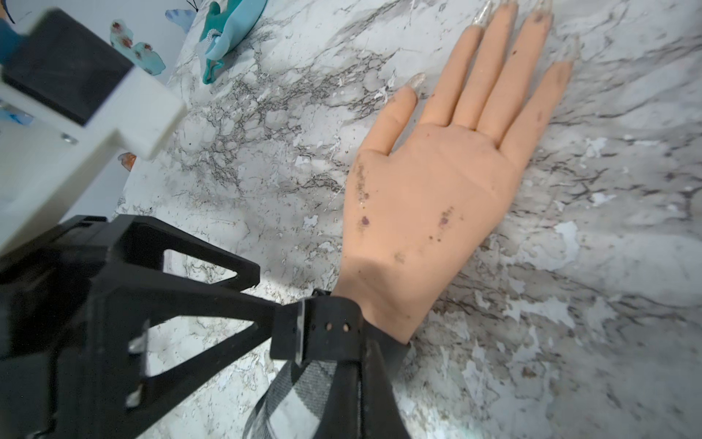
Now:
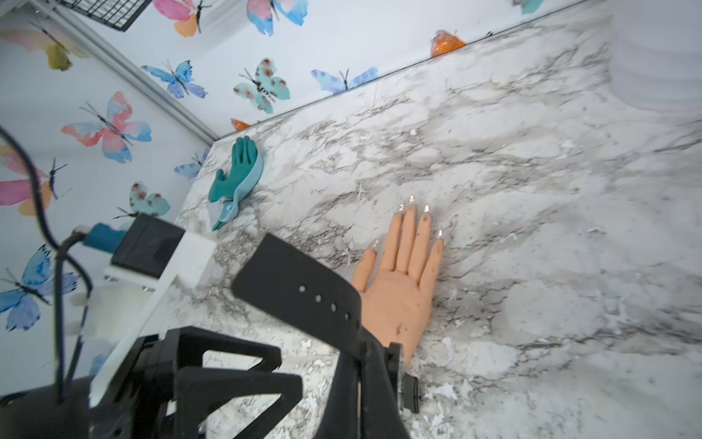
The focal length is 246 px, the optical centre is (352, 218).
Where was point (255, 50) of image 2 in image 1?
out of view
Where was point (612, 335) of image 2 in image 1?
out of view
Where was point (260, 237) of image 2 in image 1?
[259, 86]
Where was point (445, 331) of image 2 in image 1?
[566, 213]
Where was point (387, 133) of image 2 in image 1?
out of view
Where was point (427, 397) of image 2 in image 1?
[509, 316]
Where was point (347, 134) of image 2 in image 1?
out of view
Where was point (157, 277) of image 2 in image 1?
moved
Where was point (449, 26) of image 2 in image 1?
out of view
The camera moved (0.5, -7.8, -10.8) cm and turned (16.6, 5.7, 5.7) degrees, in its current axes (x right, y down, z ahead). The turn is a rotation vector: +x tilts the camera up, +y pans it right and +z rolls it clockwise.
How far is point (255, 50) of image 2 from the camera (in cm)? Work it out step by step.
Same point in image 1: out of view, so can't triangulate
Depth ≈ 50.2 cm
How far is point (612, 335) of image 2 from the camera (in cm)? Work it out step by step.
Same point in image 1: out of view, so can't triangulate
Depth ≈ 18.5 cm
